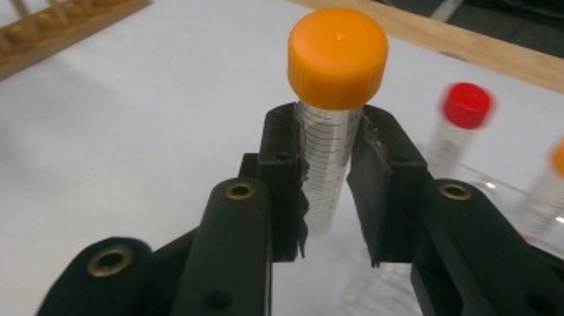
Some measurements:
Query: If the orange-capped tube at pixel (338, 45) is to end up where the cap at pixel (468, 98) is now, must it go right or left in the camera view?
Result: right
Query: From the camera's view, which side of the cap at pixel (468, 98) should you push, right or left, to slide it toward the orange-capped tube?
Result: right
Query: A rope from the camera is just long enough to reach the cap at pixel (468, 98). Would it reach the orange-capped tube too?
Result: yes
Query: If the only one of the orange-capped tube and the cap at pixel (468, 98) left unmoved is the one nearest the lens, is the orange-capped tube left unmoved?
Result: yes
